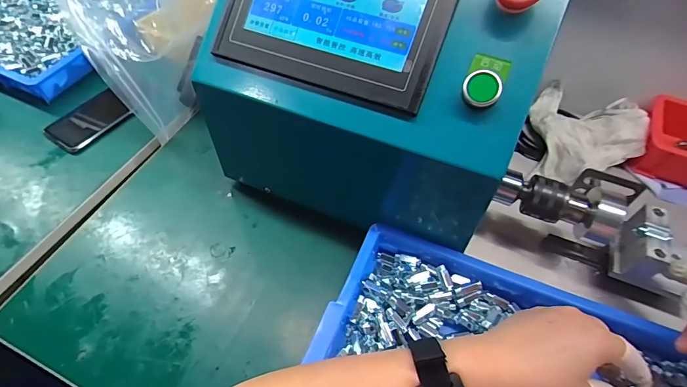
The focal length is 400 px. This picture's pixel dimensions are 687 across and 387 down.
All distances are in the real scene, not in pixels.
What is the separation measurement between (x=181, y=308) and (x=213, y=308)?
3.3 centimetres

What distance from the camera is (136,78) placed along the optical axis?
490mm

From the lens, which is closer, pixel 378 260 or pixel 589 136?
pixel 378 260

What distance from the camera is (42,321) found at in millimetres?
411

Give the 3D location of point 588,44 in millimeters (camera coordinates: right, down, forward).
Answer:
(377, -229, 618)

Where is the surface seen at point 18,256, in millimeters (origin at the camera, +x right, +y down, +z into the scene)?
(-365, 70, 452)

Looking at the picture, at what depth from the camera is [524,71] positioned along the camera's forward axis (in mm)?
313

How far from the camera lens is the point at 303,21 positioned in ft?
1.176

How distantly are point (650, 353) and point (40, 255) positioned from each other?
0.647 m

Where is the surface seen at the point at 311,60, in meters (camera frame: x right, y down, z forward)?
(-0.029, -0.118, 0.357)

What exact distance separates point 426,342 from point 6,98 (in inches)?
27.26

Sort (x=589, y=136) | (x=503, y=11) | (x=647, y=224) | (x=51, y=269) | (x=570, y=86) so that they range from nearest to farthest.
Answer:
(x=503, y=11), (x=647, y=224), (x=51, y=269), (x=589, y=136), (x=570, y=86)

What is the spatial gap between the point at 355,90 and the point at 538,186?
0.194 metres

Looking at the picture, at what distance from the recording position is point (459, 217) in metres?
0.458

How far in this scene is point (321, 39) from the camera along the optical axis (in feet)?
1.160

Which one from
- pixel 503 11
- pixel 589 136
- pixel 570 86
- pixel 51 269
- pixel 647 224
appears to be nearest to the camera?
pixel 503 11

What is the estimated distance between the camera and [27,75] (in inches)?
22.99

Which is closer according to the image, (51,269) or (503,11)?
(503,11)

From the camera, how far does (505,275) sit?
15.72 inches

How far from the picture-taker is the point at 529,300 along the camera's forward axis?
16.04 inches

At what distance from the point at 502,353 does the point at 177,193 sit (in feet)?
1.339

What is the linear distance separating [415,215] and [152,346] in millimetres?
306

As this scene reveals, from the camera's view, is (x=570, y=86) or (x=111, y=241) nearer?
(x=111, y=241)
